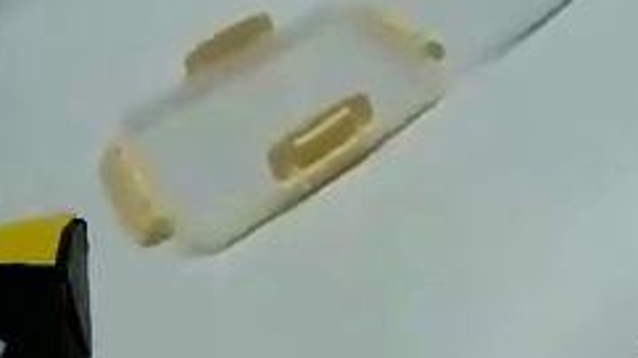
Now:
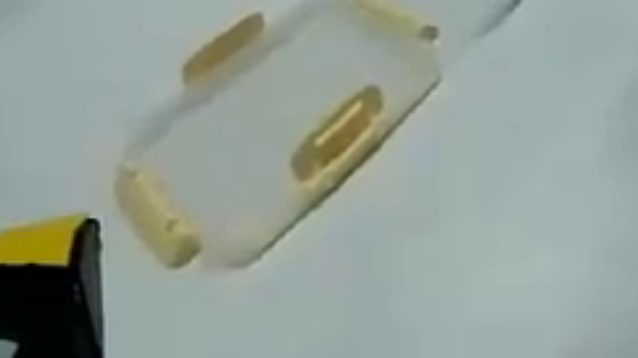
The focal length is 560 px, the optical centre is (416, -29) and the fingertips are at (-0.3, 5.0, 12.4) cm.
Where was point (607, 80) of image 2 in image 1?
[613, 113]
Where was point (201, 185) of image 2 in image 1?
[185, 173]
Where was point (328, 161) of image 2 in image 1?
[308, 163]
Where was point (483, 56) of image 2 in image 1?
[490, 78]
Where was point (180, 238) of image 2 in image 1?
[154, 219]
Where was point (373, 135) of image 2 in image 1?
[361, 143]
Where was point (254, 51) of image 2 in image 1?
[258, 52]
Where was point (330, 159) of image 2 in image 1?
[311, 161]
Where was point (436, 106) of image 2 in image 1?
[435, 121]
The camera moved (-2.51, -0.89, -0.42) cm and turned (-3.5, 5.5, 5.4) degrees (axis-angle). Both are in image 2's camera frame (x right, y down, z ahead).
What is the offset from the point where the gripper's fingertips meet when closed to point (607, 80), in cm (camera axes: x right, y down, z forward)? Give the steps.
In image 1: (613, 113)
Lens distortion: significant, but it mostly cancels in the depth
Corrected for the turn = (613, 113) rotated by (3.5, -5.5, -5.4) degrees = (563, 58)
Disparity in x = 563 - 607 = -44 px
Pixels from centre = 563 - 416 = 147 px
Depth = (focal length * move right - pixels from centre * move ahead) / disparity = (560 * (-2.51) - 147 * (-0.42)) / (-44) = (-1405.6 - (-61.74)) / (-44) = -1343.86 / (-44) = 30.5 cm
Right of the camera ~ 11.0 cm
Down from the camera ~ 6.3 cm
Offset = (right, down, depth) - fingertips = (11.0, 6.3, 30.5) - (-0.3, 5.0, 12.4) = (11.3, 1.3, 18.1) cm
If I closed now, would that point be between the fingertips? no
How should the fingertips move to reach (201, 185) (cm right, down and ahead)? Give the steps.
In image 1: (185, 173)
Lens distortion: significant, but it mostly cancels in the depth
Corrected for the turn = (185, 173) rotated by (3.5, -5.5, -5.4) degrees = (145, 167)
Disparity in x = 145 - 201 = -56 px
Pixels from centre = 145 - 416 = -271 px
Depth = (focal length * move right - pixels from centre * move ahead) / disparity = (560 * (-2.51) - (-271) * (-0.42)) / (-56) = (-1405.6 - 113.82) / (-56) = -1519.42 / (-56) = 27.1 cm
Right of the camera ~ -11.6 cm
Down from the camera ~ 11.6 cm
Offset = (right, down, depth) - fingertips = (-11.6, 11.6, 27.1) - (-0.3, 5.0, 12.4) = (-11.3, 6.6, 14.7) cm
If I closed now, would that point be between the fingertips? no
